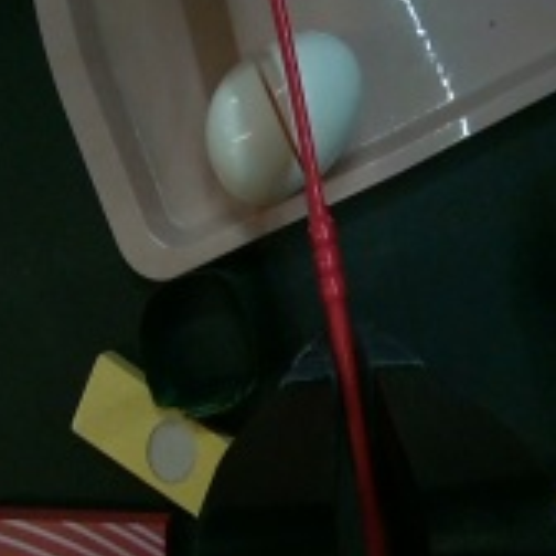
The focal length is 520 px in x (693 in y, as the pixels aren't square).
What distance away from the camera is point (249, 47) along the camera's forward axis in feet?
0.720

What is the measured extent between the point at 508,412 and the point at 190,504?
0.441 feet

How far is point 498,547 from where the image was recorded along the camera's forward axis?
6.7 cm

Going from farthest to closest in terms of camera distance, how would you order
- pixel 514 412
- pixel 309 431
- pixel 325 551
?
1. pixel 514 412
2. pixel 309 431
3. pixel 325 551

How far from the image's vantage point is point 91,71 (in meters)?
0.219

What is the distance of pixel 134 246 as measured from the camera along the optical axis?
21.5cm

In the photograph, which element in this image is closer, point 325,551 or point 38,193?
point 325,551

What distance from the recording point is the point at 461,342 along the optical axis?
0.691 feet

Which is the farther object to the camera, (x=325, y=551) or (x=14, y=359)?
(x=14, y=359)

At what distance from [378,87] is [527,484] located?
0.164 m

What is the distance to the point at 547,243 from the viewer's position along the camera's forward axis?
20.7cm

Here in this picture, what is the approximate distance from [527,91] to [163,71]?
0.485ft

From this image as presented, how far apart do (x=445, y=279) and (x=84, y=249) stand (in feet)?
0.498

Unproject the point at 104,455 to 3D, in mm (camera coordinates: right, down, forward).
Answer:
(-73, 56, 225)

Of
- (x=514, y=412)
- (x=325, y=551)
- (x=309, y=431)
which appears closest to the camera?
(x=325, y=551)

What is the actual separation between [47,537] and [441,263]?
18.2 centimetres

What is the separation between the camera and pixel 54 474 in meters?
0.227

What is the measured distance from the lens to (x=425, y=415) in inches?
3.61

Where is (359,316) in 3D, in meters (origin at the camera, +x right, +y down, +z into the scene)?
(0.034, 0.012, 0.215)

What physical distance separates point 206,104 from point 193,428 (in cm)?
10.0

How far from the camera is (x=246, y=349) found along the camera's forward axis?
0.720 ft

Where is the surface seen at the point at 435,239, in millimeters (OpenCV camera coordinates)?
(66, -12, 212)
